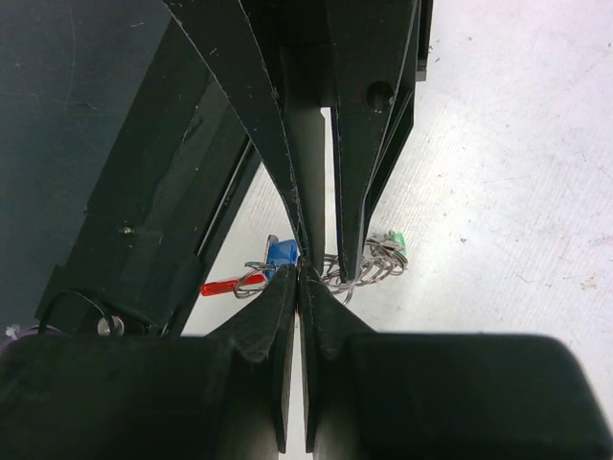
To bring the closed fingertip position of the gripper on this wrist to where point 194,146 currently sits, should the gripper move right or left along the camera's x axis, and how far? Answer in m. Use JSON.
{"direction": "left", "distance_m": 0.114}

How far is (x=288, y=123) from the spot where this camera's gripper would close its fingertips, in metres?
0.059

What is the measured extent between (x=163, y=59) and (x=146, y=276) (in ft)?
0.775

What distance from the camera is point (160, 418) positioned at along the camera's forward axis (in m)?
0.029

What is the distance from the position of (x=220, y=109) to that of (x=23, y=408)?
0.404m

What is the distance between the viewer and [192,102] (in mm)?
404

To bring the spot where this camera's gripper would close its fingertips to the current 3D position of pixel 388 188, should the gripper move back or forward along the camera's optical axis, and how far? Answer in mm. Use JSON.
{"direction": "forward", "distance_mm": 237}

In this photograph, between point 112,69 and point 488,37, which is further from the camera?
point 112,69

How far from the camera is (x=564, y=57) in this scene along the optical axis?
14.71 inches

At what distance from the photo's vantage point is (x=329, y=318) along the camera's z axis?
9.1cm

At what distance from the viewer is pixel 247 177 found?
40.0cm

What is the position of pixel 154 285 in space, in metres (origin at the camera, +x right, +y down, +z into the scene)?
(-0.161, 0.061, 0.405)

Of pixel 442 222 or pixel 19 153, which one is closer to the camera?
pixel 442 222

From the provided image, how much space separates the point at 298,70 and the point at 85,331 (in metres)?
0.393

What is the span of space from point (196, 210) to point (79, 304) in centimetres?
16.4

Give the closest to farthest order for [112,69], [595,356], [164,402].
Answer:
[164,402], [595,356], [112,69]

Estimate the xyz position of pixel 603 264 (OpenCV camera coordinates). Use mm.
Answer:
(294, 35, 365)

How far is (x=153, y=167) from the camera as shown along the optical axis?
1.334 ft

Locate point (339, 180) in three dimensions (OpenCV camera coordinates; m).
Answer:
(0.012, -0.016, 0.129)

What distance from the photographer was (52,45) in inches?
16.59

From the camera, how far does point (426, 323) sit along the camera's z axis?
14.91 inches

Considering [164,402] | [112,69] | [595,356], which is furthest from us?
[112,69]

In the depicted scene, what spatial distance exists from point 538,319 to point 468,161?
0.171 meters

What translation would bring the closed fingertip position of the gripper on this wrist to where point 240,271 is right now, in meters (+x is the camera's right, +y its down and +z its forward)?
(-0.064, 0.026, 0.249)

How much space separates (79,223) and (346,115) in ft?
1.304

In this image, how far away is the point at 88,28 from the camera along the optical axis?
418 mm

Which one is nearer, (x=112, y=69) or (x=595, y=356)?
(x=595, y=356)
